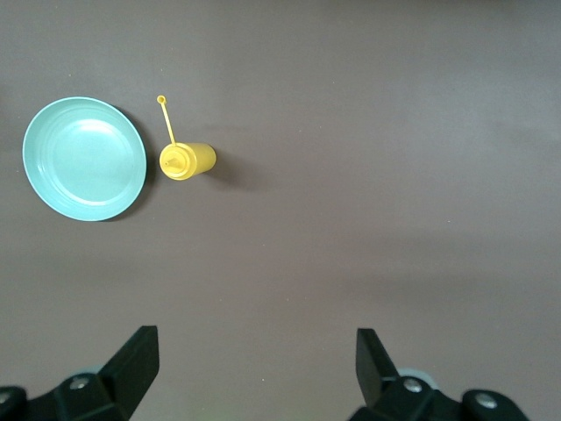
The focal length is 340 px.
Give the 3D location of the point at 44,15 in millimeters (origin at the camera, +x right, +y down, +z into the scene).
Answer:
(-371, -306, 525)

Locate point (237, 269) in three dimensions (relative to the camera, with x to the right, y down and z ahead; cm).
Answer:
(-8.0, 10.2, 59.9)

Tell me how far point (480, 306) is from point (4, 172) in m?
0.866

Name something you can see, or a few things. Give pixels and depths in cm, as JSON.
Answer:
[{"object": "empty mint green plate", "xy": [85, 158], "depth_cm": 55.9}, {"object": "yellow squeeze bottle", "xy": [188, 161], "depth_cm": 43.2}]

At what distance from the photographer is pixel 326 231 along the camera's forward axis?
586 mm

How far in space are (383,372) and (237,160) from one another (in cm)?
48.3

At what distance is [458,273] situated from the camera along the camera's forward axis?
1.971ft

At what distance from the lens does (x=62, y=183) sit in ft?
1.854

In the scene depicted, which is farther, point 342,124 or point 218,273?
point 218,273

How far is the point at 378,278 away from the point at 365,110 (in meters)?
0.290

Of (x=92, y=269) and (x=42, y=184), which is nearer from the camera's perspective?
(x=42, y=184)

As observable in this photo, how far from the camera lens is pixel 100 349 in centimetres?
62.8

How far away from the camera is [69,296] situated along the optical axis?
0.609 meters

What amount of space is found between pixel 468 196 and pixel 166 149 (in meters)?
0.490

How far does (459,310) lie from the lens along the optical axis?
61.4 cm

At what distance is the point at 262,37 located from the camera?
1.740 ft

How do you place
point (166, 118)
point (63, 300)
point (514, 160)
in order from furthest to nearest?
point (63, 300), point (514, 160), point (166, 118)

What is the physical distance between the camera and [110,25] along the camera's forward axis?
20.77 inches
